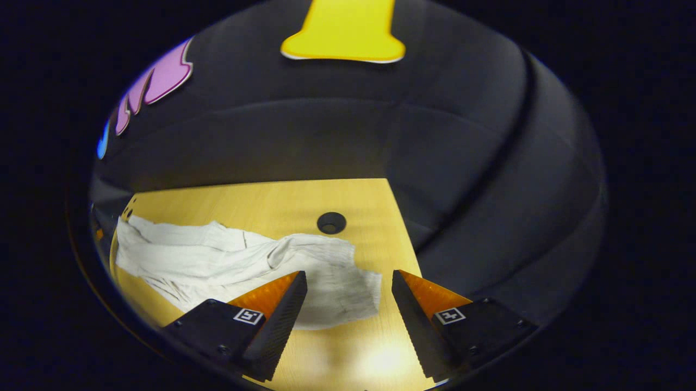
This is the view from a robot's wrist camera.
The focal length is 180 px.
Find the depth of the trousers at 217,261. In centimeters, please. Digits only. 22
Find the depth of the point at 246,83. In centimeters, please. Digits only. 18
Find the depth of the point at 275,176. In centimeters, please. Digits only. 39
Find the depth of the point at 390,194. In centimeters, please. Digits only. 38
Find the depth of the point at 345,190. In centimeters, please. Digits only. 39
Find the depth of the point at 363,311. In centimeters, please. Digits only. 19
